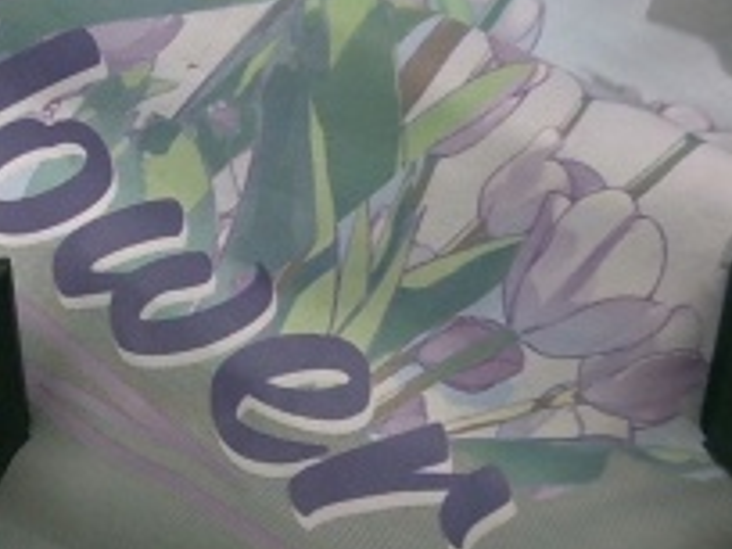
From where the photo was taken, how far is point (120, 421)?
9.6 centimetres

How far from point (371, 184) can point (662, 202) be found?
0.036 m

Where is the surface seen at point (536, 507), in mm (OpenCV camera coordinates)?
(20, 28, 97)

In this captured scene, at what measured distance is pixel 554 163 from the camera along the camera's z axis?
9.9 centimetres

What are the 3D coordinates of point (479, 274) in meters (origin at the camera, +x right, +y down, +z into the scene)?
(0.014, 0.000, 0.099)

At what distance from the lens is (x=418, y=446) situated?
0.097m

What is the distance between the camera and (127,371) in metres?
0.097

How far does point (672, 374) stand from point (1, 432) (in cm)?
8.0

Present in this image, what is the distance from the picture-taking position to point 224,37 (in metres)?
0.105

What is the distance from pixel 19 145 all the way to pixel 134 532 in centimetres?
5.5

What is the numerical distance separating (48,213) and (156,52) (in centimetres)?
2.7

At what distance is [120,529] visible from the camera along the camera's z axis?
3.73 inches

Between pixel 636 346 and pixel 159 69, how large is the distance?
72 millimetres

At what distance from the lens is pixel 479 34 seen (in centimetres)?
10.6

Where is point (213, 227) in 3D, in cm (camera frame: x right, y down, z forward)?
(-2.0, -0.6, 10.2)

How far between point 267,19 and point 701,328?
6.9 cm

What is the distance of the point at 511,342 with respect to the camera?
0.326 ft

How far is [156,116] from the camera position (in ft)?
0.344
